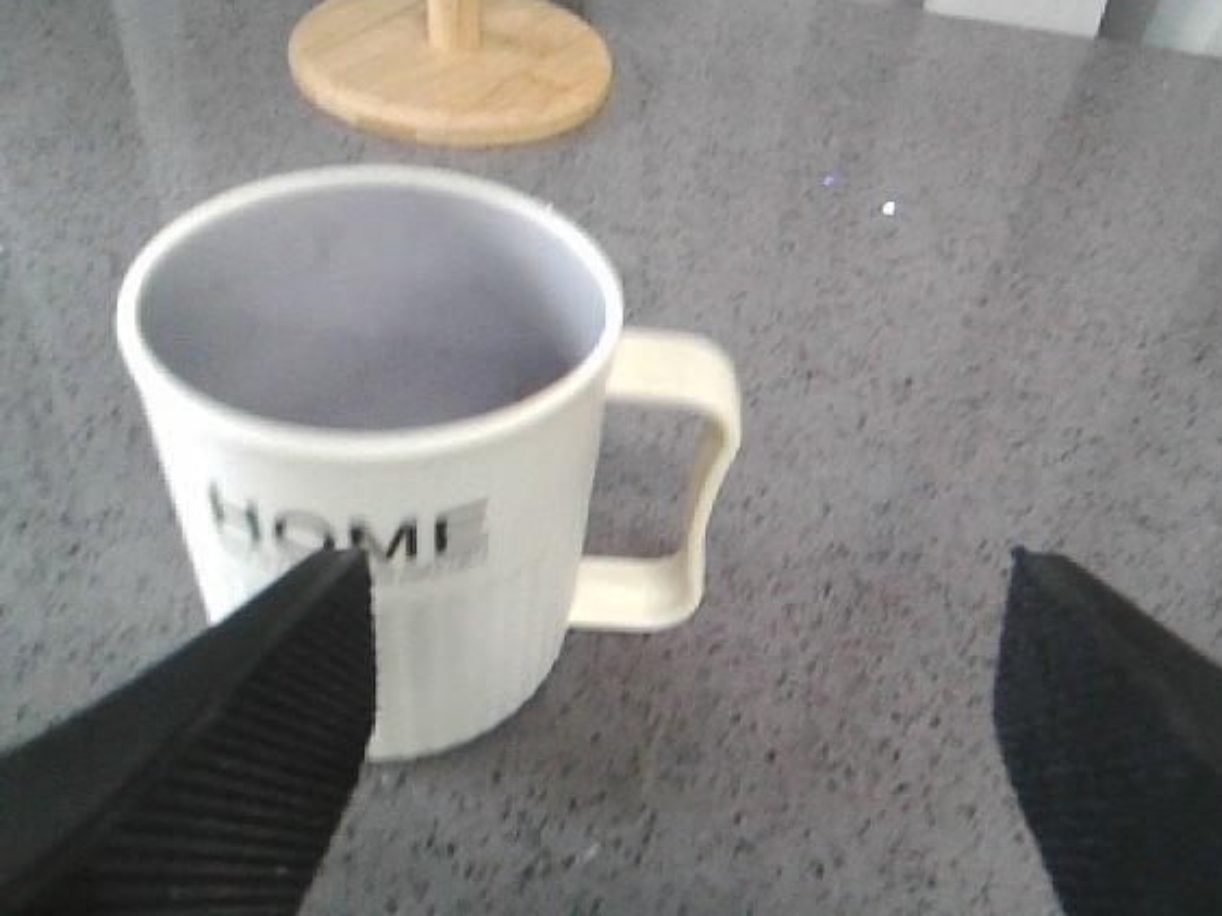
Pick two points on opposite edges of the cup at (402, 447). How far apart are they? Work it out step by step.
Physical span ≈ 10.0 cm
Endpoints: (182, 520), (713, 345)
Span in the image = √((713 - 182)² + (520 - 345)²) = 559 px
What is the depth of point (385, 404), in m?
0.253
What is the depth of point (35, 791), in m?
0.068
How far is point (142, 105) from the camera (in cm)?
40.1
